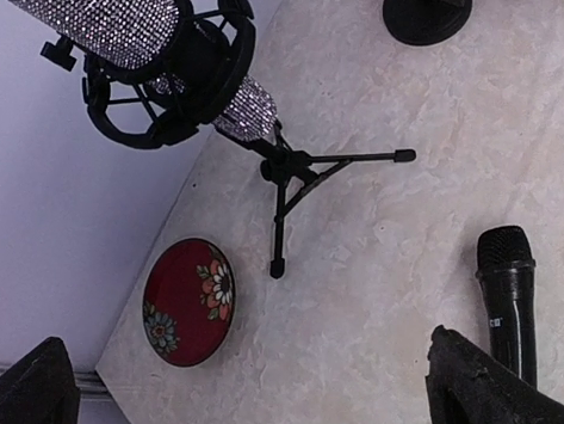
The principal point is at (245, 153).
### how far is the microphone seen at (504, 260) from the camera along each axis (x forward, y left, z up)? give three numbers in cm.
(26.3, -19.0, -7.9)

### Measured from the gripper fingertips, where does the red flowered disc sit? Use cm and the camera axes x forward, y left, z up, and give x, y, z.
(40.1, 7.0, -13.1)

